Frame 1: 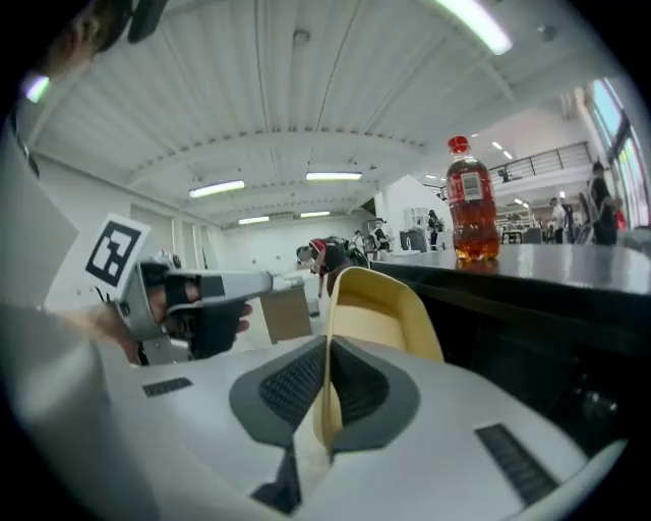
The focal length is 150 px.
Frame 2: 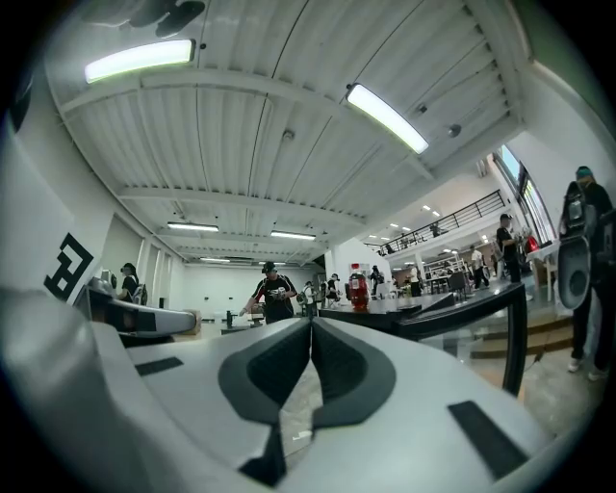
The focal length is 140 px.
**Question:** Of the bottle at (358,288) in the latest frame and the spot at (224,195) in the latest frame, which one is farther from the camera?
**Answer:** the spot at (224,195) in the latest frame

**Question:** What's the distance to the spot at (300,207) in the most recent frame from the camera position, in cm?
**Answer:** 288 centimetres

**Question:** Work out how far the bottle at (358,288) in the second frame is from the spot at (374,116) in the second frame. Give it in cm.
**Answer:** 152 centimetres

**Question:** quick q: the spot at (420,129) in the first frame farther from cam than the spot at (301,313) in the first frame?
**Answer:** yes

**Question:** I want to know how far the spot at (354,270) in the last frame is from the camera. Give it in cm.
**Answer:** 52 centimetres

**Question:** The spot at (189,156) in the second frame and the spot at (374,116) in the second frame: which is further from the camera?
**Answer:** the spot at (189,156) in the second frame

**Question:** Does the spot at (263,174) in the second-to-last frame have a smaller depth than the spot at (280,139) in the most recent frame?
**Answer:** no

